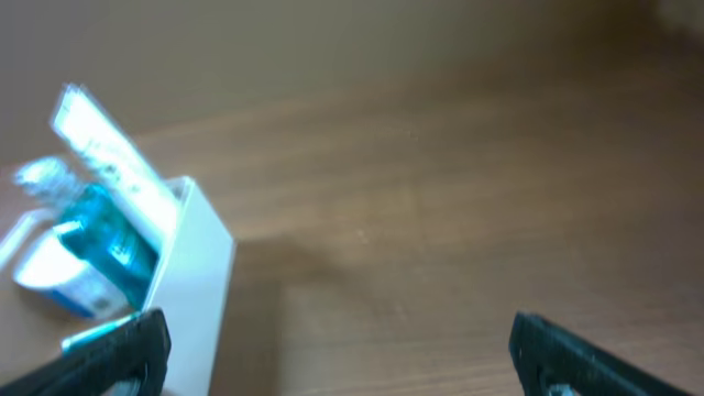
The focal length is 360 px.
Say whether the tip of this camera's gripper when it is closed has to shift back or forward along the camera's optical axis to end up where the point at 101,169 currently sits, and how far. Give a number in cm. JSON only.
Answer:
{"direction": "forward", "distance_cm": 16.2}

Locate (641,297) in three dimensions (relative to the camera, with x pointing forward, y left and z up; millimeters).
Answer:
(285, -236, -81)

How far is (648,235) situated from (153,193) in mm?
439

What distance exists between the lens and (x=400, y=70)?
636 mm

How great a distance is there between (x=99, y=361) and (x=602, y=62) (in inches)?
26.68

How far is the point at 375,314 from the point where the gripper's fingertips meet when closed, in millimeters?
237

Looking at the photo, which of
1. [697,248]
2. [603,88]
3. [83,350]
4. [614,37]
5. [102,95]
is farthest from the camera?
[102,95]

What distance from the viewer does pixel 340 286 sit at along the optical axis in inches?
13.67

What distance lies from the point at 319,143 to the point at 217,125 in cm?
21.9

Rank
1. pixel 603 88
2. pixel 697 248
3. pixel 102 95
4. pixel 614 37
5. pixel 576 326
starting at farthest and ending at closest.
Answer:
pixel 102 95 → pixel 614 37 → pixel 603 88 → pixel 697 248 → pixel 576 326

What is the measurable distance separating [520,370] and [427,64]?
0.615 metres

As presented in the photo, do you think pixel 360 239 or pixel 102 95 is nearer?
pixel 360 239

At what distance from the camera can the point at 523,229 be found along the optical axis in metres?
0.352

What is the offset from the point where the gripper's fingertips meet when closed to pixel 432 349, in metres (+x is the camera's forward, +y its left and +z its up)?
(0.194, -0.068, -0.089)

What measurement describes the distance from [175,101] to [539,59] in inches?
24.57

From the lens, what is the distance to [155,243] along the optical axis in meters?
0.324

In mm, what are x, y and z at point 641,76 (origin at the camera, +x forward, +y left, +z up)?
(491, -407, 168)

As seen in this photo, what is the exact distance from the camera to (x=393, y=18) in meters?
0.572

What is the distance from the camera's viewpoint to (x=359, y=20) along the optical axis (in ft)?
1.869

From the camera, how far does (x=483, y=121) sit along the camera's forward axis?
1.605 ft

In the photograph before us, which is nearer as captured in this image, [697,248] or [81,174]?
[697,248]

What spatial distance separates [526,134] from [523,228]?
0.158 m

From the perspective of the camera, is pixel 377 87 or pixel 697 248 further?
pixel 377 87

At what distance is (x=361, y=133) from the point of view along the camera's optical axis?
0.525 m

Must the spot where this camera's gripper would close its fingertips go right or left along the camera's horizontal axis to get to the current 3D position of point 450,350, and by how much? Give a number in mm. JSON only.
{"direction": "right", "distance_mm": 82}

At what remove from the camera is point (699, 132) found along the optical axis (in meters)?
0.396

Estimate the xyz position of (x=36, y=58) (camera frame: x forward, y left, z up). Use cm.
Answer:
(56.1, 49.5, 21.9)
